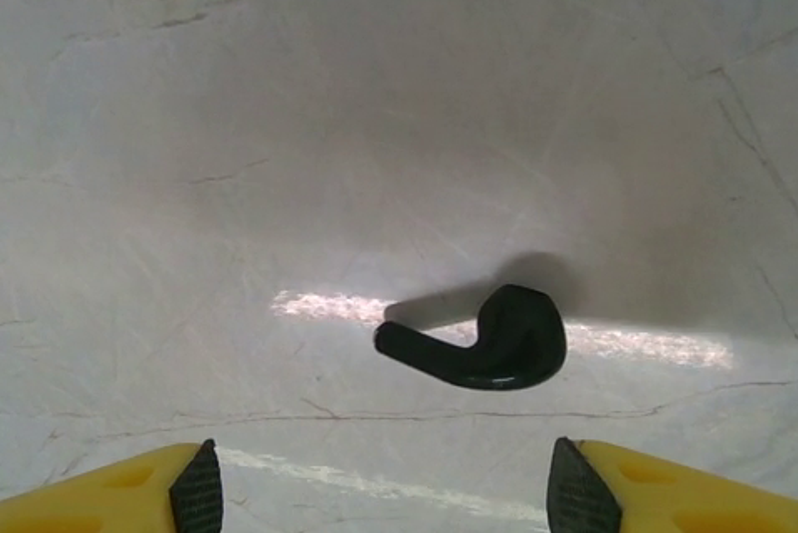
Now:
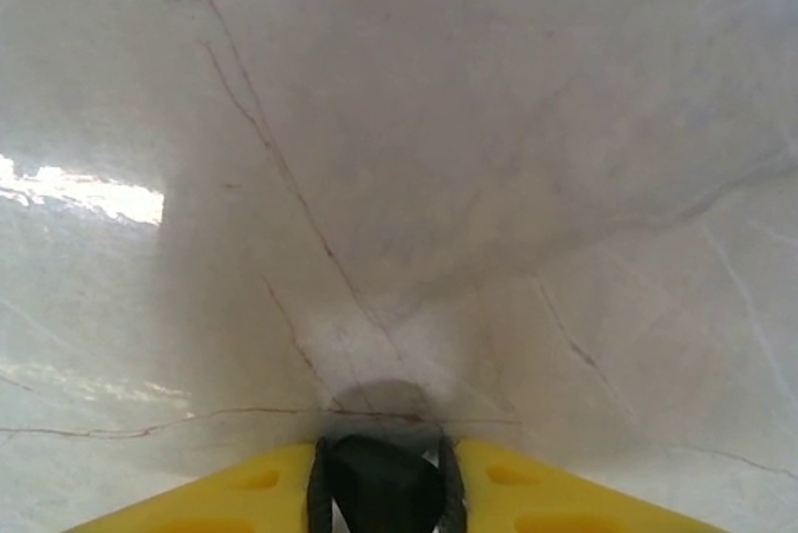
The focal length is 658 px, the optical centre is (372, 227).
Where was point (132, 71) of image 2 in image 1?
[665, 129]
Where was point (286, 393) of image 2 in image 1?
[777, 367]
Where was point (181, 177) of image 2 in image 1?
[695, 200]
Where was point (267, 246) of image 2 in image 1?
[763, 241]
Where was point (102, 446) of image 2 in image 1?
[618, 426]
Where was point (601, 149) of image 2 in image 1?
out of view
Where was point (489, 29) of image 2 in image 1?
out of view
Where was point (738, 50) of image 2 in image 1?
out of view
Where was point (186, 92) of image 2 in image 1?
[703, 137]
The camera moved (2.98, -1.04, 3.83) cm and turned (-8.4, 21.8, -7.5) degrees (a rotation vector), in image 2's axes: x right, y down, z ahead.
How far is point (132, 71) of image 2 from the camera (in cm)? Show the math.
Match in image 1: (665, 129)
Lens distortion: small
Without the rotation = (665, 129) rotated by (8.4, -21.8, 7.5) degrees = (417, 62)
Parallax in x = 417 - 132 = 285 px
Pixels from centre = 417 - 372 = 45 px
Depth = (focal length · move right - pixels from centre · move ahead) / parallax = (658 · 2.98 - 45 · 3.83) / 285 = (1960.84 - 172.35) / 285 = 1788.49 / 285 = 6.3 cm
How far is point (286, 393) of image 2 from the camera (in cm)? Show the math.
Match in image 1: (777, 367)
Lens distortion: small
Without the rotation = (777, 367) rotated by (8.4, -21.8, 7.5) degrees = (469, 285)
Parallax in x = 469 - 286 = 183 px
Pixels from centre = 469 - 372 = 97 px
Depth = (focal length · move right - pixels from centre · move ahead) / parallax = (658 · 2.98 - 97 · 3.83) / 183 = (1960.84 - 371.51) / 183 = 1589.33 / 183 = 8.7 cm
